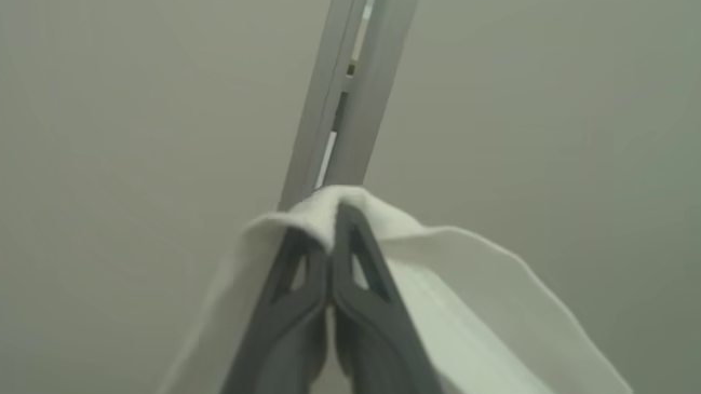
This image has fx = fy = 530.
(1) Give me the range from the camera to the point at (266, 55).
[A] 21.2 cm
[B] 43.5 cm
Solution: B
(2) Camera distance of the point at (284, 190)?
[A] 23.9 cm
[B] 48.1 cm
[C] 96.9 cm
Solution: B
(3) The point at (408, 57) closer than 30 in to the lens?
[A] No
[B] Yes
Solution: B
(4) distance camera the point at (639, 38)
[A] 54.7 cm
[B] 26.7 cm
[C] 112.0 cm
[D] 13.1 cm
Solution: A
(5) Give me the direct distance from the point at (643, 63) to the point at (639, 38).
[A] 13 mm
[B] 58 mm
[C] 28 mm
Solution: C
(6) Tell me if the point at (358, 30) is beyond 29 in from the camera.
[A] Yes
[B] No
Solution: B
